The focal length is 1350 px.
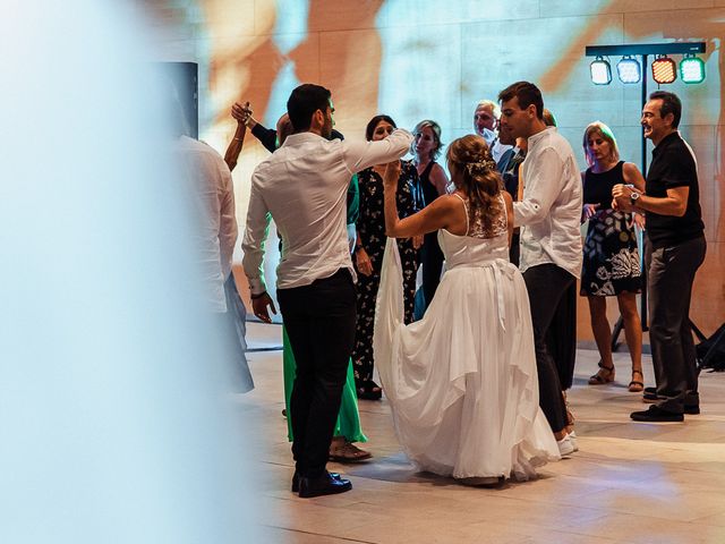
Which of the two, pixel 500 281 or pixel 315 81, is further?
pixel 315 81

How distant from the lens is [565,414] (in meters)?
6.74

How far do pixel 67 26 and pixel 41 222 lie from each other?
745 millimetres

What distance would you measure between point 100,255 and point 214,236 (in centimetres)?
54

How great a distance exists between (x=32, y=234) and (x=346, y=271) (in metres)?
1.41

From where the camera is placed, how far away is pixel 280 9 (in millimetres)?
12367

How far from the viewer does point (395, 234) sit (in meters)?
6.05

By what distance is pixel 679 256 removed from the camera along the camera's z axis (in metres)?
7.55

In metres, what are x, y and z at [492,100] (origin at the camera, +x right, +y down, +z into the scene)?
(1.07, -1.41, 11.09)

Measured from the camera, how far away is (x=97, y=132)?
558 cm

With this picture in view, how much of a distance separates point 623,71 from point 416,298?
2338mm

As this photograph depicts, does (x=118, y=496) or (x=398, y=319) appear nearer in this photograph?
(x=118, y=496)

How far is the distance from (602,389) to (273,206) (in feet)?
12.4

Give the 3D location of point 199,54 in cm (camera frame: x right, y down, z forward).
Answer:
(-156, -208, 1293)

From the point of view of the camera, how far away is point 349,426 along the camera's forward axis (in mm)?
6594

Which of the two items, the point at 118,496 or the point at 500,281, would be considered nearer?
the point at 118,496

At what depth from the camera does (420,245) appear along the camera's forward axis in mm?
8484

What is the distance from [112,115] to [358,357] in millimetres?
3135

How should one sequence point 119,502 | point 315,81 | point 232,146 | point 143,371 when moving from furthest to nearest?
point 315,81, point 232,146, point 143,371, point 119,502

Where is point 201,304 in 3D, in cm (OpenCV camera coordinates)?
(-70, 14, 589)

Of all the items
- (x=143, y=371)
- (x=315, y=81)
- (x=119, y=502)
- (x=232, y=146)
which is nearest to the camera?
(x=119, y=502)

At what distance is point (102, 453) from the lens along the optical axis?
17.0ft

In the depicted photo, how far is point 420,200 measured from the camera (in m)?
9.16
